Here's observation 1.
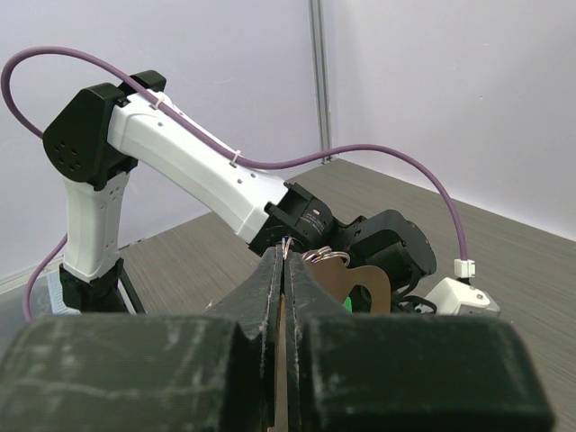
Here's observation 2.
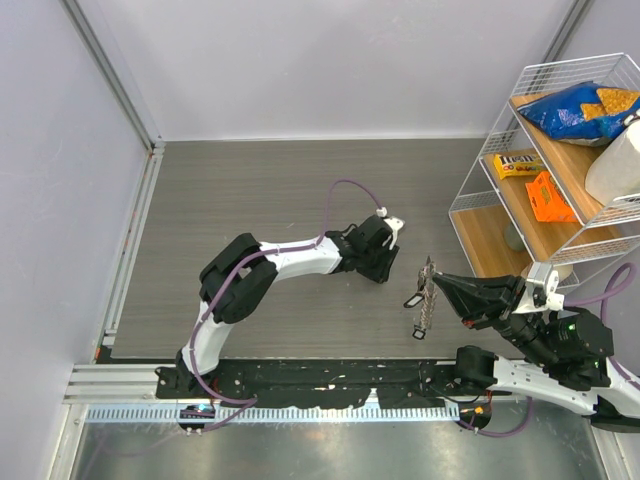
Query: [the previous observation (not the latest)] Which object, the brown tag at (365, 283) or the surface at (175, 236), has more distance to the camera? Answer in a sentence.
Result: The surface at (175, 236) is the farther one.
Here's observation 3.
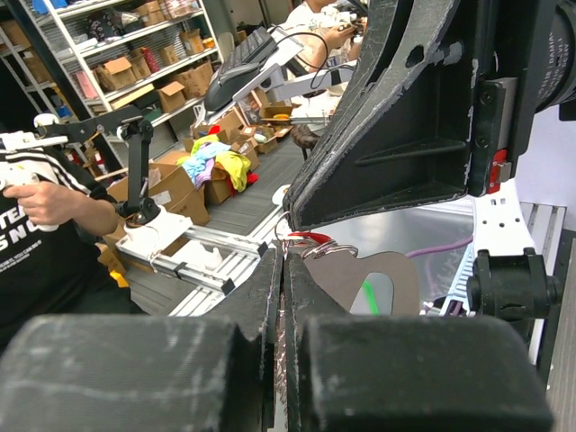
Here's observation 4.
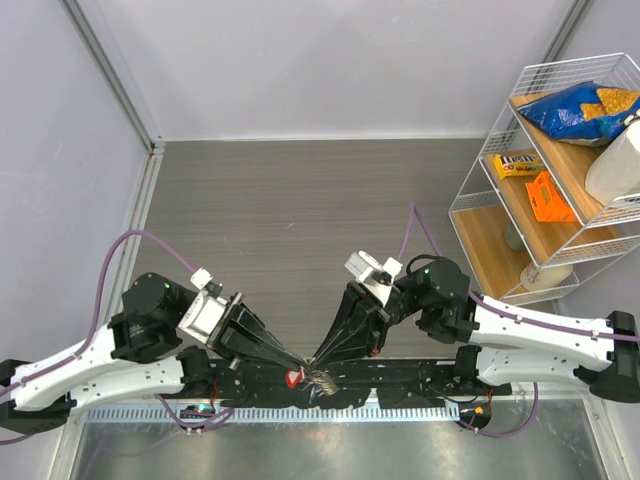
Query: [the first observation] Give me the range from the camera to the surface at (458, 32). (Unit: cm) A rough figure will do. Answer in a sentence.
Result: It's roughly 70 centimetres from the lens.
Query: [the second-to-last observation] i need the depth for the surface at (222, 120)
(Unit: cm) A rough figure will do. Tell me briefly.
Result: Roughly 342 centimetres from the viewpoint.
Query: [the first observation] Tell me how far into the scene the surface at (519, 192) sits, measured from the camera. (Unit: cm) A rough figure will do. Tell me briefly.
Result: 73 centimetres.
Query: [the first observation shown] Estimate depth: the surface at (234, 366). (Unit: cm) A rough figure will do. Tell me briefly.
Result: Estimated at 4 centimetres.
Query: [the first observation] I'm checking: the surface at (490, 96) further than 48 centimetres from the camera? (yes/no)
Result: yes
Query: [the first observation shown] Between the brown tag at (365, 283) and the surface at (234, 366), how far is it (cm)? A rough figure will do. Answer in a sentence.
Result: That's roughly 29 centimetres.
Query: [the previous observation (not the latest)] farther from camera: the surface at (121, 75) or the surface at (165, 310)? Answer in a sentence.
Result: The surface at (121, 75) is the farther one.
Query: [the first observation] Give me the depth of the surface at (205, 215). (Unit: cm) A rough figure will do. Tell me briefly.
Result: Estimated at 92 centimetres.
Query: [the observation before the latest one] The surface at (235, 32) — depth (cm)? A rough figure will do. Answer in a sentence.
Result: It's 484 centimetres away.
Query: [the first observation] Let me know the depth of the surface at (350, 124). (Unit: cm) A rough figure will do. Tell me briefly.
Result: 106 centimetres.
